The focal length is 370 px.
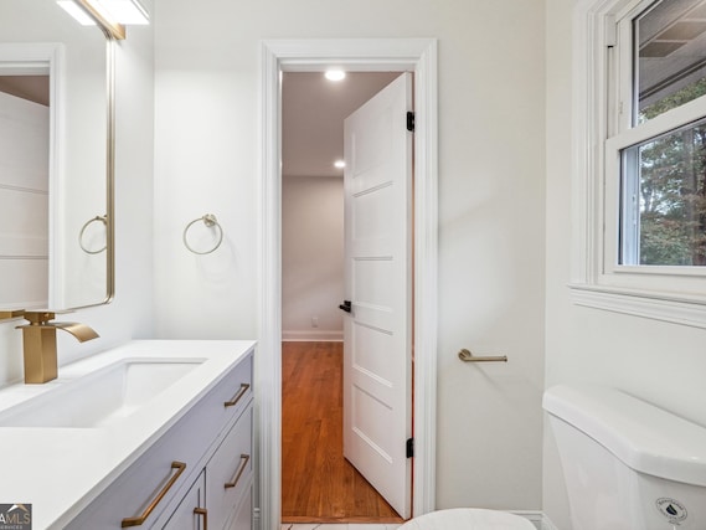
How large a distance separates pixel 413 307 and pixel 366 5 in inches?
52.7

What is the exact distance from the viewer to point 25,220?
3.19 ft

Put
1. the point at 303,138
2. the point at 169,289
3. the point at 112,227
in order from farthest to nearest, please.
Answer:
the point at 303,138, the point at 169,289, the point at 112,227

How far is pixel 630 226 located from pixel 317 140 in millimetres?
3069

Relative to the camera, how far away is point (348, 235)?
2.18 m

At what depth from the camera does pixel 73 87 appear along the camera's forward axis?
1.17 m

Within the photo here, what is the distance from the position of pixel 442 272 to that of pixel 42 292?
1396mm

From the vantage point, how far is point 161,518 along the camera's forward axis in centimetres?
74

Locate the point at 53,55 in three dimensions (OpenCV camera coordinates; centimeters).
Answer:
(-89, -62, 109)

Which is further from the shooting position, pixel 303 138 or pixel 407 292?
pixel 303 138

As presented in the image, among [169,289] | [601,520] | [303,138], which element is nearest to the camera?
[601,520]

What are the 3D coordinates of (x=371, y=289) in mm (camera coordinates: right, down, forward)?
(98, 131, 1960)

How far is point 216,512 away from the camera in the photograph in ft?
3.37

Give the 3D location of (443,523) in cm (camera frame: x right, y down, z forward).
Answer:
(25, 72, 104)

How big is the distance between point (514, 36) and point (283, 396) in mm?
3054

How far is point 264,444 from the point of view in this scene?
1.59m

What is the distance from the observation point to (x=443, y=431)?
164 centimetres

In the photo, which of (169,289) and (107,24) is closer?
(107,24)

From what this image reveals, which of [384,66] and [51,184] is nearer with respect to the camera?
[51,184]

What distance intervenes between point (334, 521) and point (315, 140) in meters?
3.23

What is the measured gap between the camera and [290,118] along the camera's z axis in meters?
3.20

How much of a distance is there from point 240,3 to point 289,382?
3083 millimetres

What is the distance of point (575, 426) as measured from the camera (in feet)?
3.31
